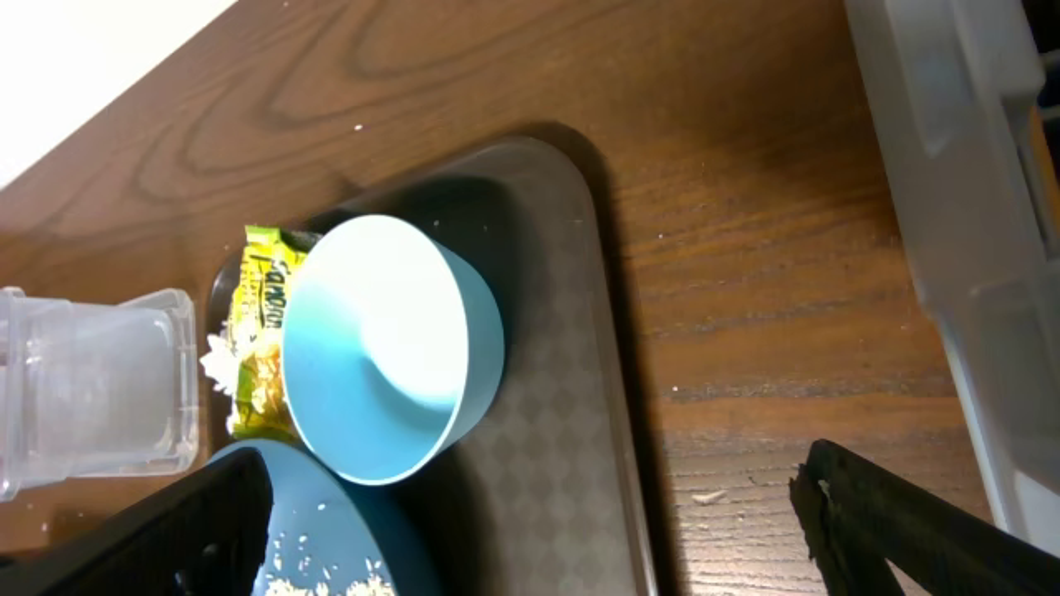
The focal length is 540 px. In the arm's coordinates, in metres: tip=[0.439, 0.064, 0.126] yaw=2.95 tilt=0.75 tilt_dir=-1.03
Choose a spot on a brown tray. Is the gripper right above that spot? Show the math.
Brown tray: at (524, 504)
Where the gripper would land: (709, 415)
Error right in the picture: about -0.083 m
Error up in the picture: about -0.046 m
Picture right, in the arm's axes = (cos(yaw), sin(yaw)) = (cos(2.95), sin(2.95)) = (-0.982, 0.190)
Picture up, in the arm's axes = (-sin(yaw), cos(yaw)) = (-0.190, -0.982)
Move = error right * picture right + error up * picture up = -0.083 * (-0.982, 0.190) + (-0.046) * (-0.190, -0.982) = (0.090, 0.029) m
Goal = tip + move = (0.439, 0.064) + (0.090, 0.029) = (0.529, 0.093) m
Distance to move = sqrt(0.090^2 + 0.029^2) = 0.095 m
Lined up (within 0.02 m)? 0.095 >= 0.02, so no
